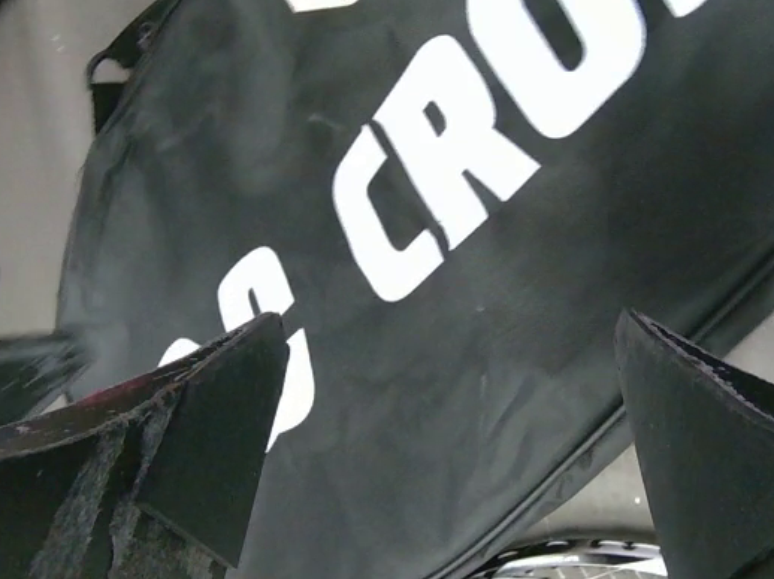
- measured depth of the black CROSSWAY bag at (443, 123): 181 mm
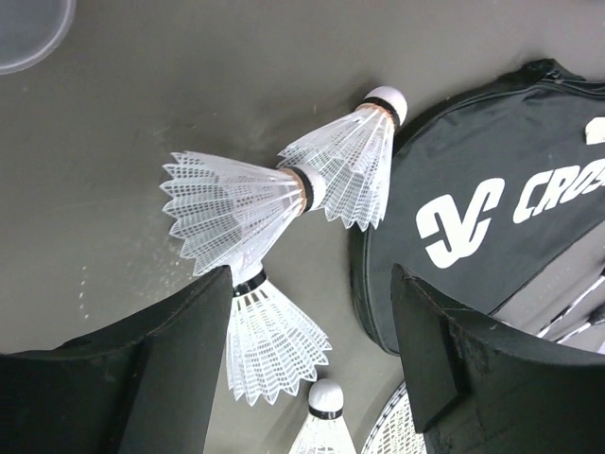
- measured depth of the white shuttlecock at (350, 150): 180 mm
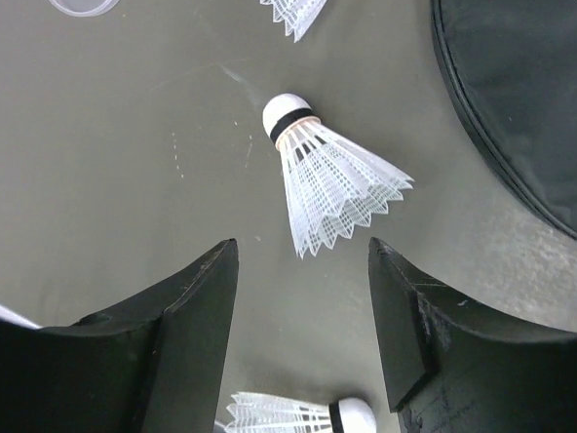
- measured depth of the white shuttlecock at (257, 413): 214 mm
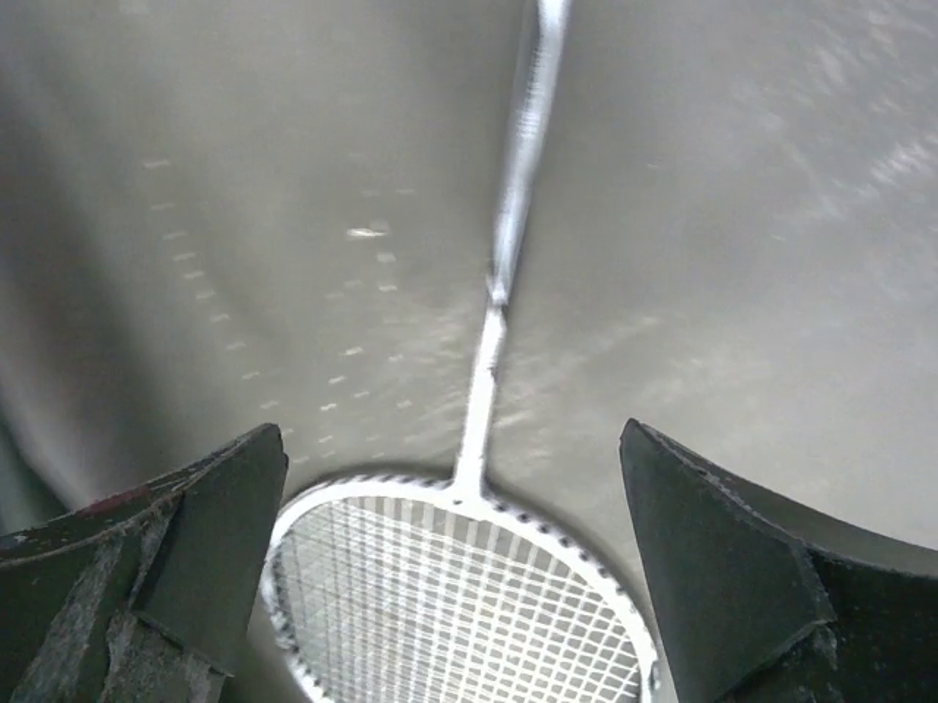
- measured depth of the thin racket shaft at (532, 120): 167 mm
